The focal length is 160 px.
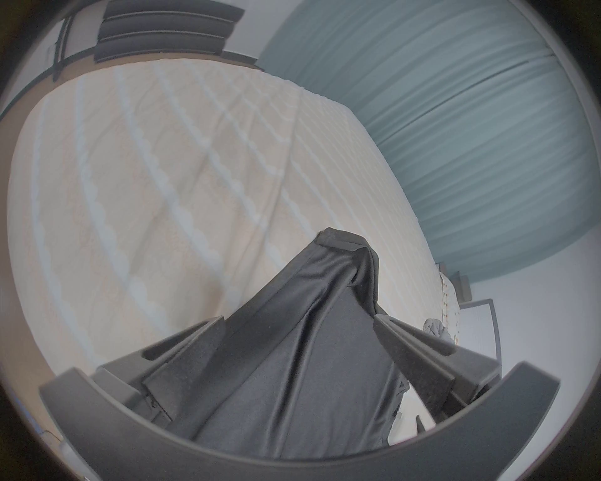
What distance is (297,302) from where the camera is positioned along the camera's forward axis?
0.19 meters

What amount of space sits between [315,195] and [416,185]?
4.338 ft

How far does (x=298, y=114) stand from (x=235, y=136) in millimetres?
254

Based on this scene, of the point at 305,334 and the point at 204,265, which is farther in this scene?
the point at 305,334

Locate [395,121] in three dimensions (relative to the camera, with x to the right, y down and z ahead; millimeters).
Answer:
(743, -924, 964)

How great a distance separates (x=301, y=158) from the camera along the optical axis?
0.30 metres

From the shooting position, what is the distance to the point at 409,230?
27.73 inches

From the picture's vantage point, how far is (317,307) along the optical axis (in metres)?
0.21

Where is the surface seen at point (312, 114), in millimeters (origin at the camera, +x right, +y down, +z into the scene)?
(41, -400, 435)

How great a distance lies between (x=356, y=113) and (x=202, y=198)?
4.864ft

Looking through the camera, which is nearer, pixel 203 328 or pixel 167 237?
pixel 203 328

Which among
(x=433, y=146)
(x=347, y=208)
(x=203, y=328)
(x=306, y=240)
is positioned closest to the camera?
(x=203, y=328)

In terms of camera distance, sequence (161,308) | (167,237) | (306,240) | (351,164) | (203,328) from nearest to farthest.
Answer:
(203,328) < (161,308) < (167,237) < (306,240) < (351,164)

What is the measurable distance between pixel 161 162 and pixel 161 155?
0.41 inches

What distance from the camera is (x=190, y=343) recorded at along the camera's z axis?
0.184 ft

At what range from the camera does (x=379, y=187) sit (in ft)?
1.91

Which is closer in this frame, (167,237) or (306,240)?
(167,237)

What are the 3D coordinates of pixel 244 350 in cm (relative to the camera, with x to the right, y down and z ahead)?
(-5.4, 10.8, 13.5)

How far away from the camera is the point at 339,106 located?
2.484ft

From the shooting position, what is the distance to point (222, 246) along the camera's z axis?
158mm

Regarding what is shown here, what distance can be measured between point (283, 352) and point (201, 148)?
0.884 ft

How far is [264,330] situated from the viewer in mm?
154

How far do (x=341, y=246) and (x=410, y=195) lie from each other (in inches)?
53.62
